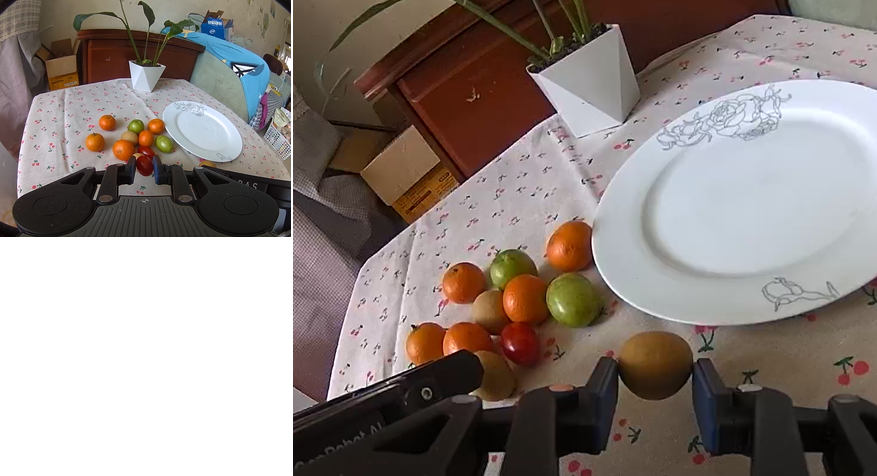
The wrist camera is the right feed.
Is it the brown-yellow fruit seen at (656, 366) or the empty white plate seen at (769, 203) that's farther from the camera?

Looks like the empty white plate.

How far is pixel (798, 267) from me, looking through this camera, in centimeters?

Around 17.8 cm.

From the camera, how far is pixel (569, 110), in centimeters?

Roughly 40.0 cm from the viewpoint.

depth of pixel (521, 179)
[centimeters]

Looks like 42.9 cm.

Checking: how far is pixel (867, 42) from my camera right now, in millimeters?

Roughly 289 mm from the viewpoint.

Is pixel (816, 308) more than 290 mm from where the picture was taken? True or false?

false

